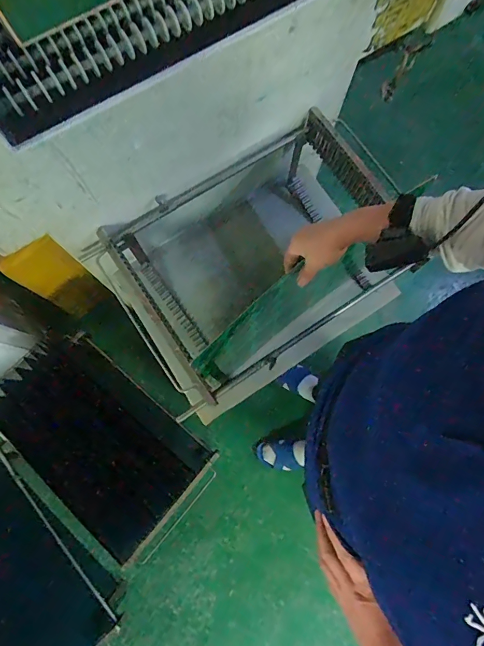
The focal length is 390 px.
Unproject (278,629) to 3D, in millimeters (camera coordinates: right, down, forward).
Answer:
(127, 1079, 1371)

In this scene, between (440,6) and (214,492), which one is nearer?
(440,6)

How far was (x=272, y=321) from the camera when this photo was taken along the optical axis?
102.5 centimetres

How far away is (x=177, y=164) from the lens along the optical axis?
0.83 metres

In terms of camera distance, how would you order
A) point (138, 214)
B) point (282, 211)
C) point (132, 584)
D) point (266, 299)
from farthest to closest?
1. point (132, 584)
2. point (282, 211)
3. point (266, 299)
4. point (138, 214)

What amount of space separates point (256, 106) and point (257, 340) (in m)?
0.55

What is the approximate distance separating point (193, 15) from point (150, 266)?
553mm

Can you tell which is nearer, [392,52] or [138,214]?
[138,214]

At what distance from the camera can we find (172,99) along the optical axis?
2.168 feet

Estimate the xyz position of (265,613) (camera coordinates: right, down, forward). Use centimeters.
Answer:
(8.3, 102.6, 137.7)

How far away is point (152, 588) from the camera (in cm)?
135.2

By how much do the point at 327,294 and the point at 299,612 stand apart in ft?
3.77

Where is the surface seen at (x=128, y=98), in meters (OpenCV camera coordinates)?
(-0.169, -0.334, 0.579)

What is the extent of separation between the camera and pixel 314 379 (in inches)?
57.96

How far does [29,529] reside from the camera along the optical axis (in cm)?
120.5

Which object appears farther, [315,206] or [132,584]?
[132,584]

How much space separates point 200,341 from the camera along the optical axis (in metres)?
1.01

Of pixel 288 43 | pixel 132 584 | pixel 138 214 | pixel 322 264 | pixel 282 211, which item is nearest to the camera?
pixel 322 264

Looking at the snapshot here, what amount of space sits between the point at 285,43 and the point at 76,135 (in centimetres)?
42.6

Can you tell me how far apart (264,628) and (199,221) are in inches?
55.14

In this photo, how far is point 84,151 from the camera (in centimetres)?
61.1

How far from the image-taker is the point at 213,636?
1352 mm

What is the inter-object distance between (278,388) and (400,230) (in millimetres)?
1054
